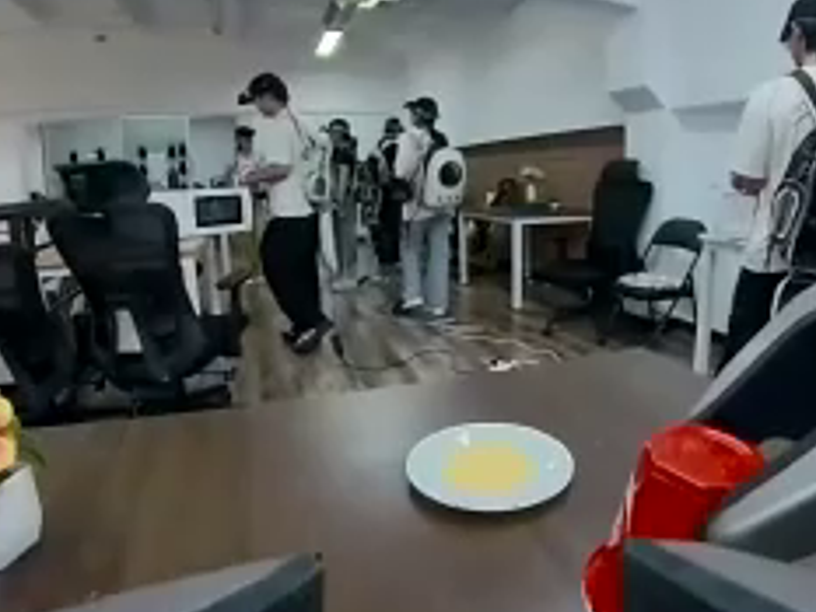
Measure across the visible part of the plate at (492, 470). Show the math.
True size ~ 15.2 cm
Edge pixels: (408, 468), (572, 468)
Size in the image = 572 - 408 = 164 px
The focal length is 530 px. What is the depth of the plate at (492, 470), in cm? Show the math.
Depth = focal length * true size / size in the image = 530 * 15.2 / 164 = 49.1 cm
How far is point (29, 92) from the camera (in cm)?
387.2
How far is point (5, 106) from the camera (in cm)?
380.6
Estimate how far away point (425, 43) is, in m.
5.047
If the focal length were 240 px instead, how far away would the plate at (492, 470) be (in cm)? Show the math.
Depth = focal length * true size / size in the image = 240 * 15.2 / 164 = 22.2 cm
